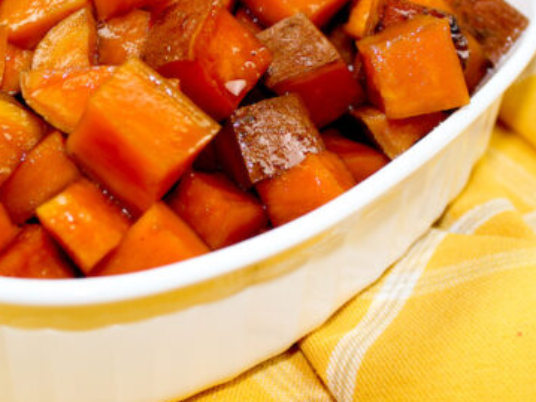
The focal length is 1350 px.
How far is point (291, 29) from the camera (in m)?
0.335
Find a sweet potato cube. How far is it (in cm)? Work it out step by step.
Position in the image: (139, 135)
Edge pixels: (106, 187), (170, 84)
Size in the image = √((170 − 106)² + (187 − 84)²) = 121 px
Real size ≈ 2.7 cm
Distance = focal length × real size / size in the image = 1350 × 2.7 / 121 = 30.1 cm
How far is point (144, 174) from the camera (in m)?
0.298
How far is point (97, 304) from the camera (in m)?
0.273
